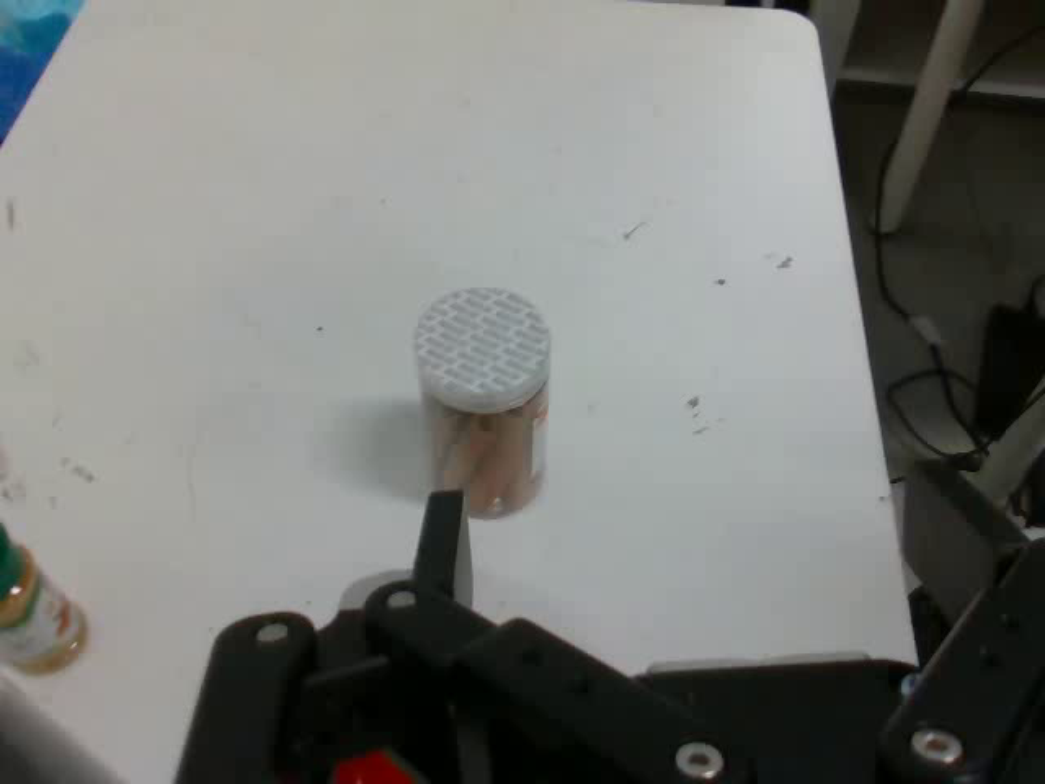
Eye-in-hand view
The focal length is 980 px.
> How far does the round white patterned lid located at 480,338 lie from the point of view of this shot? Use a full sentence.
The distance from the camera to the round white patterned lid located at 480,338 is 0.451 meters.
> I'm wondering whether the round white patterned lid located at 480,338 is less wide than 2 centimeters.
Nope
